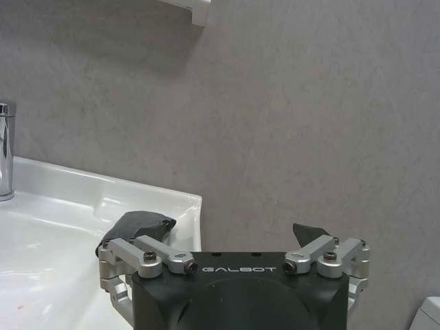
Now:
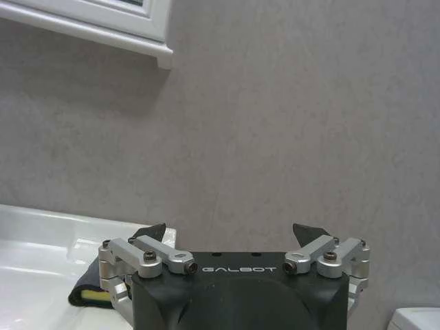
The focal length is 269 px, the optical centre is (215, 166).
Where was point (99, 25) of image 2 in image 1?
out of view
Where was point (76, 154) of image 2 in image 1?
[105, 113]
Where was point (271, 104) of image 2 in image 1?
[310, 69]
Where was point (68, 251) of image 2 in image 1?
[94, 209]
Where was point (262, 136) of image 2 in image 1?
[298, 104]
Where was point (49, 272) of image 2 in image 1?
[76, 227]
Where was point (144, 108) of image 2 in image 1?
[175, 67]
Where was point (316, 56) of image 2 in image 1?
[364, 17]
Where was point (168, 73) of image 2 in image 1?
[202, 30]
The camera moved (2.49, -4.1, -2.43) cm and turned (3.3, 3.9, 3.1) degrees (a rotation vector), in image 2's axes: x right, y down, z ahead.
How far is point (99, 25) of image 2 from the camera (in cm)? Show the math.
In image 1: out of view, so can't triangulate
Estimated depth ≈ 46.9 cm
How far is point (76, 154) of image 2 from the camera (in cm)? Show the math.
In image 1: (105, 113)
Lens distortion: small
Corrected for the turn = (105, 113) rotated by (-3.3, -3.9, -3.1) degrees = (82, 134)
Shift in y = 134 − 154 = -20 px
Pixels from centre = 134 − 166 = -32 px
Depth = (focal length × move down − pixels from centre × move ahead) ÷ shift = (269 × (-4.1) − (-32) × (-2.43)) ÷ (-20) = (-1102.9 − 77.76) ÷ (-20) = -1180.66 ÷ (-20) = 59.0 cm
